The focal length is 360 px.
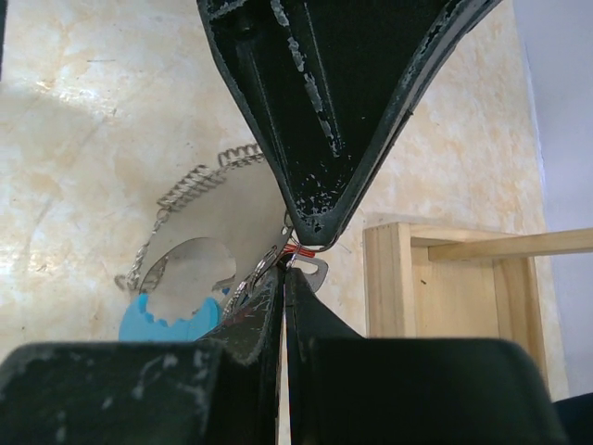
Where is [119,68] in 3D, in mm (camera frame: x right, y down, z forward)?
(-139, -124, 283)

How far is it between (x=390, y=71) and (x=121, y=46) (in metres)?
0.275

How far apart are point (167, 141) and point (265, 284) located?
0.704ft

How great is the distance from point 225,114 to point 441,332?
13.07 inches

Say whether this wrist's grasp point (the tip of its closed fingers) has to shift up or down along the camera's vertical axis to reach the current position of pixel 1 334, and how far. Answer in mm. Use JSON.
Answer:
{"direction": "down", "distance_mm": 47}

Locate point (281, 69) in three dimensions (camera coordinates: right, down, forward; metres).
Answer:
(-0.004, -0.045, 0.104)

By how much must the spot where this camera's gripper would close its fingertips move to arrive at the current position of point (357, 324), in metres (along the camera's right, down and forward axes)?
(0.064, 0.078, 0.213)

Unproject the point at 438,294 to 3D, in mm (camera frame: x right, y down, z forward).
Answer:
(166, 80, 421)

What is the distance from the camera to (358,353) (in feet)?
0.110

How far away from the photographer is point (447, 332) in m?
0.419

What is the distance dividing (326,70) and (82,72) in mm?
250

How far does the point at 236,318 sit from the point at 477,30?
658 millimetres

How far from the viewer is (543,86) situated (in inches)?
23.99

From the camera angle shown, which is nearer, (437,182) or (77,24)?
(77,24)

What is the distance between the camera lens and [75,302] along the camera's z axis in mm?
245

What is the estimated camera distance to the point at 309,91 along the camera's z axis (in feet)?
0.340

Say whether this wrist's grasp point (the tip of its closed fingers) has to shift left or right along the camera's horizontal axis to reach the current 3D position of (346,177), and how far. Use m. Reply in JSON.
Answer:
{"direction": "right", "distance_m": 0.019}

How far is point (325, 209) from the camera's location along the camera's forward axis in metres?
0.120

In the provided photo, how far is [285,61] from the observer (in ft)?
0.335

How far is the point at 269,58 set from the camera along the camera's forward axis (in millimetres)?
104

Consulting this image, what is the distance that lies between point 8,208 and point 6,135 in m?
0.049

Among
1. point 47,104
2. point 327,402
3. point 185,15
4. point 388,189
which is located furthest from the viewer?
point 388,189

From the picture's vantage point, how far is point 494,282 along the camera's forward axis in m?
0.478

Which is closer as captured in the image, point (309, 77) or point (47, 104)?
point (309, 77)

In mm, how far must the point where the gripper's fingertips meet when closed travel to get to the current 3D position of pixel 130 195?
179

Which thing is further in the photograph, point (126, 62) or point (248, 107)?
point (126, 62)

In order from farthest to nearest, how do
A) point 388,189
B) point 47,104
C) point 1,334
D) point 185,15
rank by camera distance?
point 388,189 > point 185,15 > point 47,104 > point 1,334
